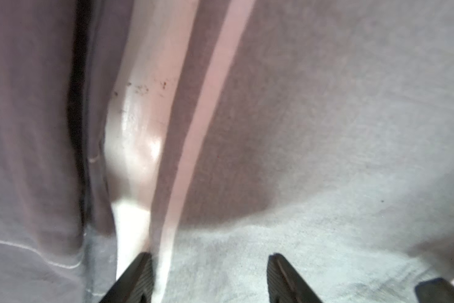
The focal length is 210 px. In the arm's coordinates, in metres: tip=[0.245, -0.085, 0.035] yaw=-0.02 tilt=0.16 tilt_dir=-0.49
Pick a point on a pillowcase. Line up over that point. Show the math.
Pillowcase: pixel (329, 127)
Going straight down, the gripper lands at: (205, 239)
Gap right in the picture ≈ 0.052 m
Gap up in the picture ≈ 0.056 m
Picture right, in the arm's axes = (cos(yaw), sin(yaw)) = (cos(-0.02), sin(-0.02)) = (1.000, -0.020)
Picture up, in the arm's axes = (-sin(yaw), cos(yaw)) = (0.020, 1.000)
Move = gap right × picture right + gap up × picture up = 0.052 × (1.000, -0.020) + 0.056 × (0.020, 1.000) = (0.053, 0.055) m
New position = tip + move = (0.245, -0.085) + (0.053, 0.055) = (0.298, -0.030) m
Distance to move = √(0.053² + 0.055²) = 0.076 m
Lined up before moving (within 0.02 m)? 0.076 ≥ 0.02, so no
